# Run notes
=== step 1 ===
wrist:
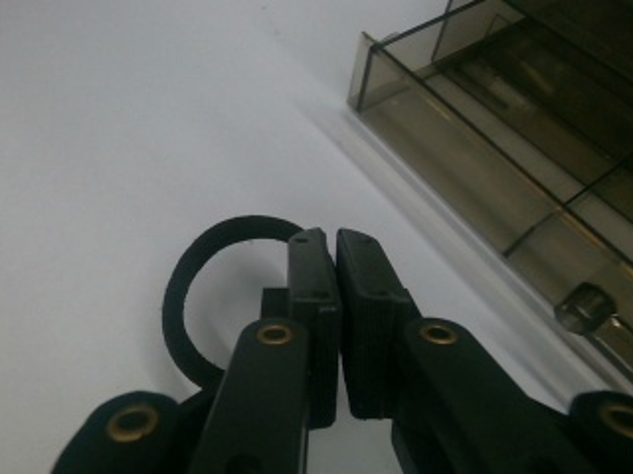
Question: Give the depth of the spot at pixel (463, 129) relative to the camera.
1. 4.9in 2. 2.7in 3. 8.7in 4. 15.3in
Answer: 1

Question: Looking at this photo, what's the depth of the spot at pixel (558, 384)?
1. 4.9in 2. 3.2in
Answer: 1

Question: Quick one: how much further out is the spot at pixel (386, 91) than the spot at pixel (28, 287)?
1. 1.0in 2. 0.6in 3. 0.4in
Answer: 1

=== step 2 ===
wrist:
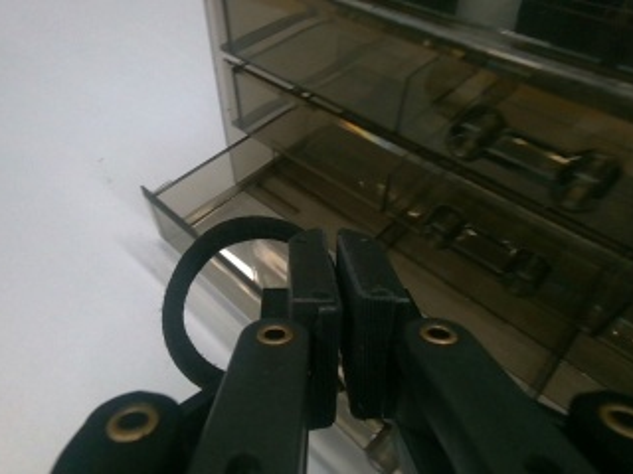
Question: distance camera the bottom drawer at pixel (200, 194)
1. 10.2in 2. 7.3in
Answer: 2

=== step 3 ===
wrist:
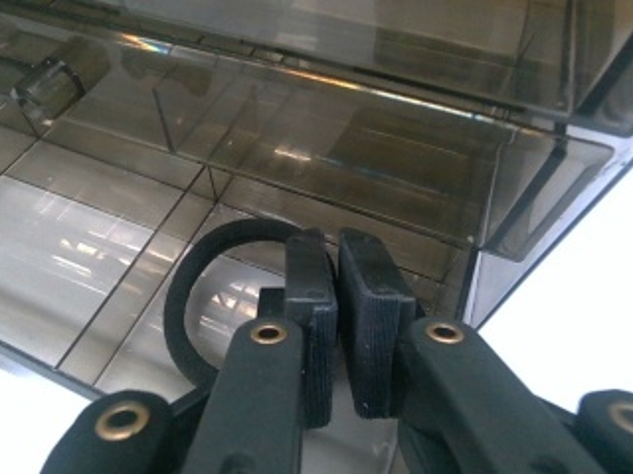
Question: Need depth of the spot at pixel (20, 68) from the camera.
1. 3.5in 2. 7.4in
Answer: 1

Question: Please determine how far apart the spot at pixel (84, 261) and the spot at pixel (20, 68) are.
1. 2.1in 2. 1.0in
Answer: 1

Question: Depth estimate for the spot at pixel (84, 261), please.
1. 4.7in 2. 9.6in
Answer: 1

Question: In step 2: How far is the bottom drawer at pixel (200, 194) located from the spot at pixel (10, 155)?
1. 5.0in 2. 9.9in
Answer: 1

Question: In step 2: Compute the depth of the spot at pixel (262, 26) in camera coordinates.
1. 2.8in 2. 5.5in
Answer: 2

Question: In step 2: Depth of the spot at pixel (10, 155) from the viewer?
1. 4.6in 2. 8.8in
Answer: 2

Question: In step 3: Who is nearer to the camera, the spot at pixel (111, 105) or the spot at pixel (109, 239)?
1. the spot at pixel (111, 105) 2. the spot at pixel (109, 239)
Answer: 1

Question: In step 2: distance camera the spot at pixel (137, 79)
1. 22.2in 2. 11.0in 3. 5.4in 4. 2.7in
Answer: 2

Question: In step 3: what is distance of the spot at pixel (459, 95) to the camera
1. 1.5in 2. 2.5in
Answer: 2

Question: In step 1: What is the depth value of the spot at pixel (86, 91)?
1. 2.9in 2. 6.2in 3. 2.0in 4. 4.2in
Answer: 2

